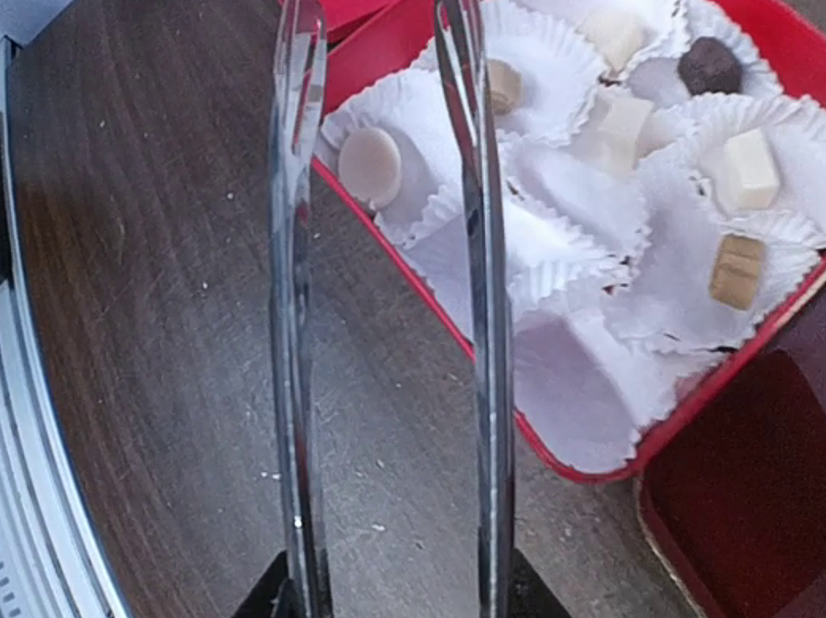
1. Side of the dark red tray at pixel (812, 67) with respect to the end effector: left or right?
right
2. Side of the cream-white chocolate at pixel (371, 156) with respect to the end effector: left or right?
left
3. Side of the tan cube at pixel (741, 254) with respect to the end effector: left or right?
right
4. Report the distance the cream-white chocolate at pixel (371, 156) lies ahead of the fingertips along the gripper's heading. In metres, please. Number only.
0.170
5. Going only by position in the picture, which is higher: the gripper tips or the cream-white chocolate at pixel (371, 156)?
the cream-white chocolate at pixel (371, 156)
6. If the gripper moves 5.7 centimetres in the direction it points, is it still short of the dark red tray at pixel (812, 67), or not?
yes
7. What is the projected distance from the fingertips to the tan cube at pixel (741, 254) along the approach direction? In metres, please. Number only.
0.098
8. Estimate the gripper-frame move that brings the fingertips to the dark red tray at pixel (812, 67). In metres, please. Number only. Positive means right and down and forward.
(0.165, -0.104, 0.116)
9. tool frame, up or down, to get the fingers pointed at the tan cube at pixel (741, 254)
up
